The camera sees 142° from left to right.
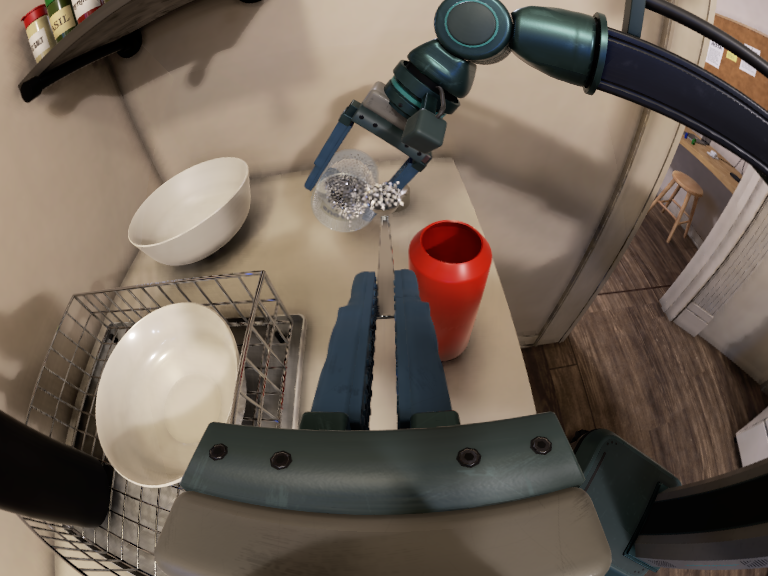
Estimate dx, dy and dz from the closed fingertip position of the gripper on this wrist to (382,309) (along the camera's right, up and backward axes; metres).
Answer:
(-0.002, -0.013, 0.006)

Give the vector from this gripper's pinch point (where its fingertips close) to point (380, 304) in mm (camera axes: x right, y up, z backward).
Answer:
(-3, -11, 3)

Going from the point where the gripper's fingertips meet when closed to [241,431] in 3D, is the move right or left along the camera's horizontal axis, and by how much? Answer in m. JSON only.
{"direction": "left", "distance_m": 0.033}

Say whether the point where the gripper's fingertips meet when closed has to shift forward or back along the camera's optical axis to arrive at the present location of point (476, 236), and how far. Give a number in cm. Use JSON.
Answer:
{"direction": "forward", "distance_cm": 8.6}

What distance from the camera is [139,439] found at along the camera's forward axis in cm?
24.0

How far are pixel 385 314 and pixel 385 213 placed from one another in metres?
0.10

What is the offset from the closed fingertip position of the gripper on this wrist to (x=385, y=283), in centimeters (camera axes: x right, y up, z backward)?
(0.0, 0.1, -0.8)

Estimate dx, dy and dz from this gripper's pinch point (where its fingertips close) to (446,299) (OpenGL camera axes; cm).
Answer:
(4.8, -1.1, -7.0)

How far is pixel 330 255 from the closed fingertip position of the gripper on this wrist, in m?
0.29

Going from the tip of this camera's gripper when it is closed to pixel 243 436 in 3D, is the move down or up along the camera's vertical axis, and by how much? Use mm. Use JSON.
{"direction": "down", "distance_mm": 35}

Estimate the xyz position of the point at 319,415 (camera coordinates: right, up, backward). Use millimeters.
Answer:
(-16, -33, -74)

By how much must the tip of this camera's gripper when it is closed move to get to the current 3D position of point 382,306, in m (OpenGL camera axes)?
(-0.002, -0.012, 0.004)

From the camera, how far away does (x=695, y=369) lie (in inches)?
41.24

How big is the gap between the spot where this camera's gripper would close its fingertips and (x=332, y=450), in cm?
11.8

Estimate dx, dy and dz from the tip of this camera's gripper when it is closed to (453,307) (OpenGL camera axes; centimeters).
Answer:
(5.5, -1.8, -7.8)

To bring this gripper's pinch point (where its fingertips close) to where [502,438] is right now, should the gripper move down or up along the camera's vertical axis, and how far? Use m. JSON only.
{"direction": "down", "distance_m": 0.032}

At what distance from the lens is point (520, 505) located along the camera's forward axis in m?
0.04

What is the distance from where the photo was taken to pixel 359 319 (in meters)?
0.12
